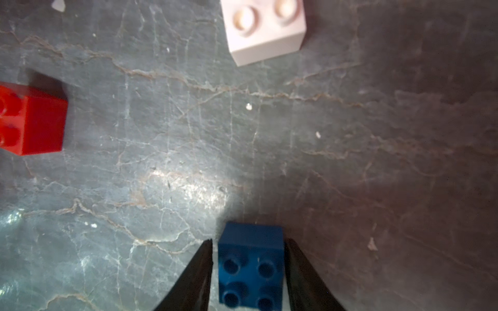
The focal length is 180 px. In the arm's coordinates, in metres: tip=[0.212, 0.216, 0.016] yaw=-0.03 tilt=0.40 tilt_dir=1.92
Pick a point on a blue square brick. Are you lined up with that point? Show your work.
Blue square brick: at (250, 267)
Spot straight below the gripper: (246, 252)
Error right in the image ≈ 0.004 m
Error up in the image ≈ 0.001 m
Image right, in the arm's axes = (cos(yaw), sin(yaw)) = (cos(-0.03), sin(-0.03)) = (1.000, -0.030)
Image up, in the arm's axes = (-sin(yaw), cos(yaw)) = (0.030, 1.000)
Move = error right × image right + error up × image up = 0.004 × (1.000, -0.030) + 0.001 × (0.030, 1.000) = (0.004, 0.001) m
Target = tip + move = (0.212, 0.216) + (0.004, 0.001) = (0.216, 0.217) m
Distance to move = √(0.004² + 0.001²) = 0.004 m
Lined up (within 0.02 m)? 0.004 < 0.02, so yes
